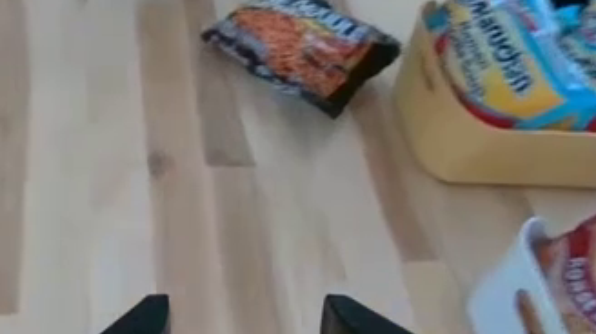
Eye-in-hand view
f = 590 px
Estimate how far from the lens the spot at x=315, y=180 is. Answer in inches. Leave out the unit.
19
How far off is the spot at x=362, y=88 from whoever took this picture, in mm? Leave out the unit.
552
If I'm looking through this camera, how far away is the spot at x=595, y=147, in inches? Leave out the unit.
19
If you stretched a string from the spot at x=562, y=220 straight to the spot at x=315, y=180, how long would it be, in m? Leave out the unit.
0.21
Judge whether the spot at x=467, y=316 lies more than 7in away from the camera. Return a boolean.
True
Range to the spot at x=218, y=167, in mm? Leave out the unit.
450
